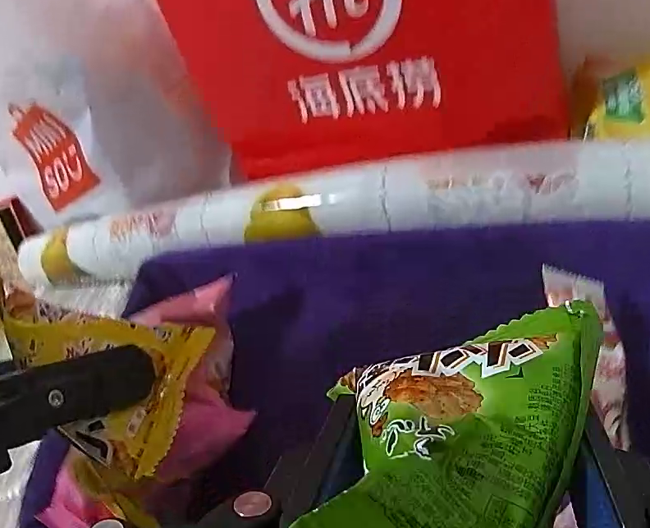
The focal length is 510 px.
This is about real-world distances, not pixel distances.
* **dist the point at [198, 176] to the point at [603, 89]:** 294 mm
* **camera proximity the point at [43, 387] vs the point at [503, 259]:** the point at [43, 387]
* **depth to the point at [198, 176]:** 381 mm
